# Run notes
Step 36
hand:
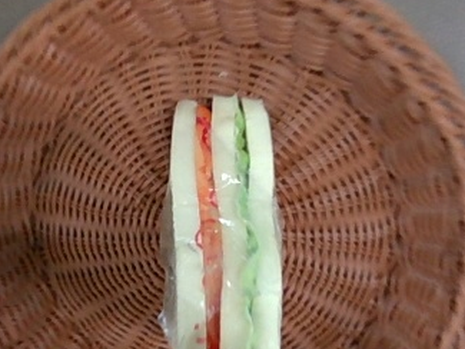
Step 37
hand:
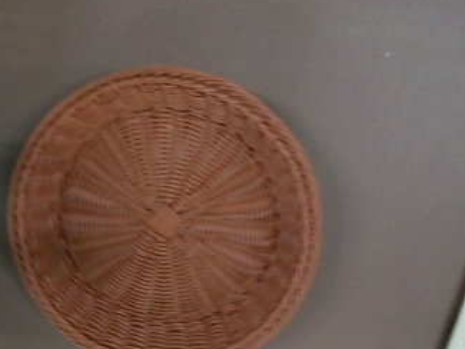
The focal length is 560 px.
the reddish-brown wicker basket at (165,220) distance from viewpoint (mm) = 553
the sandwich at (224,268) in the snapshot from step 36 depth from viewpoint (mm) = 239
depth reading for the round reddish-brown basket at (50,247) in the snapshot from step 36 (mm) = 343
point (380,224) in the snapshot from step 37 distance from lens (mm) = 557
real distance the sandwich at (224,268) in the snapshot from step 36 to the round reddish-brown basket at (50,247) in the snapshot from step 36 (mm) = 152
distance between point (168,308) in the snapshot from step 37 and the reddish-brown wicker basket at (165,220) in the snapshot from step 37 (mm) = 92
